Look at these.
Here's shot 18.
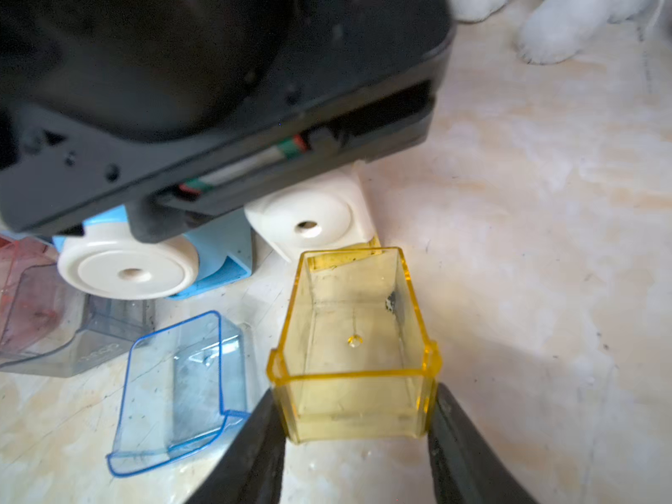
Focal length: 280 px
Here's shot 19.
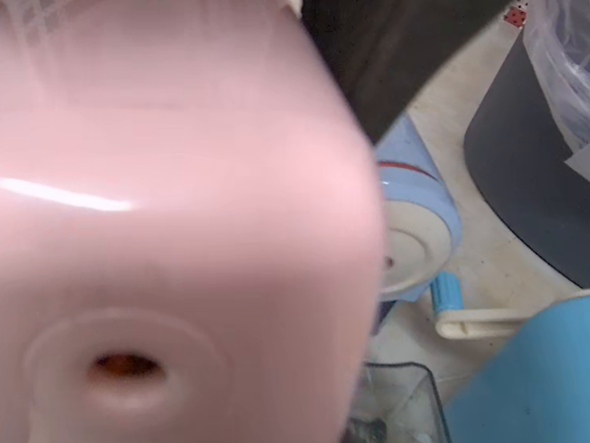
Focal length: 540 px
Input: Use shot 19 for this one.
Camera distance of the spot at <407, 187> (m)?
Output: 0.200 m
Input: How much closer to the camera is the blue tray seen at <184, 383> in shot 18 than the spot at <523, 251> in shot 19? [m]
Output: 0.190 m
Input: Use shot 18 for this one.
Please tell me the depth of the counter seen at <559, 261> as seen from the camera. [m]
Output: 0.148 m
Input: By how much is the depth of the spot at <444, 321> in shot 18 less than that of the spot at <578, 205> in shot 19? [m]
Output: 0.186 m
